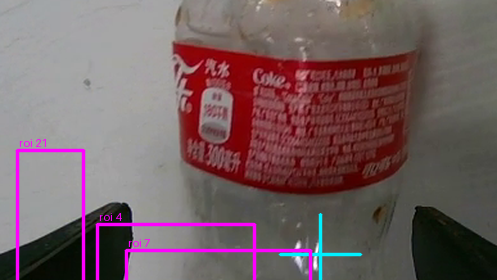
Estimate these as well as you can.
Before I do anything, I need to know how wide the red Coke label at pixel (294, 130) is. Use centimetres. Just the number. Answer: 3.0
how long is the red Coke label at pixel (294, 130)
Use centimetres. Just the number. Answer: 5.8
